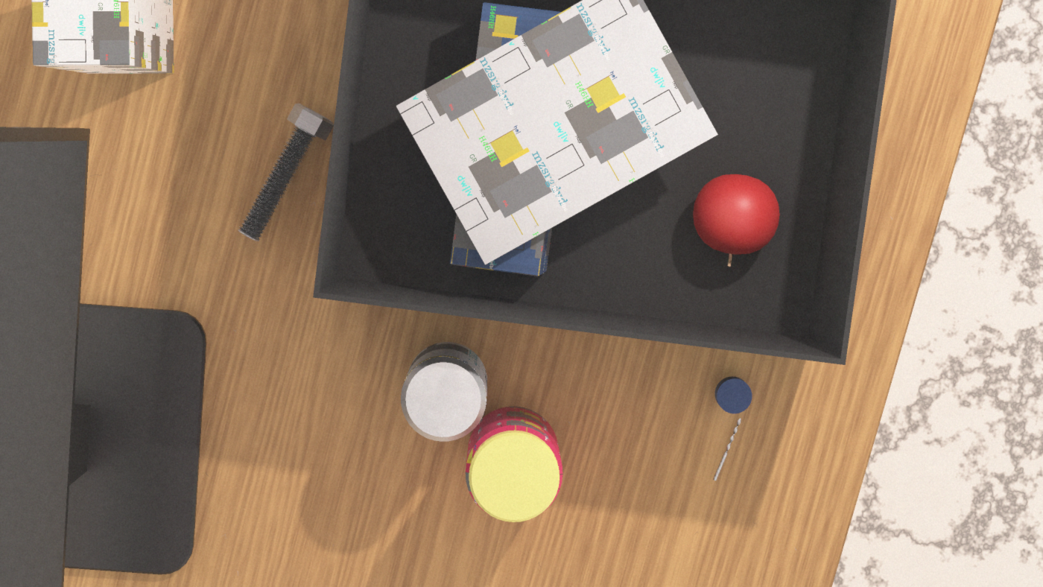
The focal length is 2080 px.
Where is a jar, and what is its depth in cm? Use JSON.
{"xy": [513, 464], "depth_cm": 158.5}
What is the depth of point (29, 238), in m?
1.392
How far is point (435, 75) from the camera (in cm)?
169.6
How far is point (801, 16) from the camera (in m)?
1.696
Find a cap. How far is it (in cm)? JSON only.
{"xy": [733, 395], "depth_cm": 170.5}
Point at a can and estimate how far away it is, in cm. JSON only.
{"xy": [445, 392], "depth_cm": 159.7}
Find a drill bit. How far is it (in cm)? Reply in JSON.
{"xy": [726, 453], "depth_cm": 172.3}
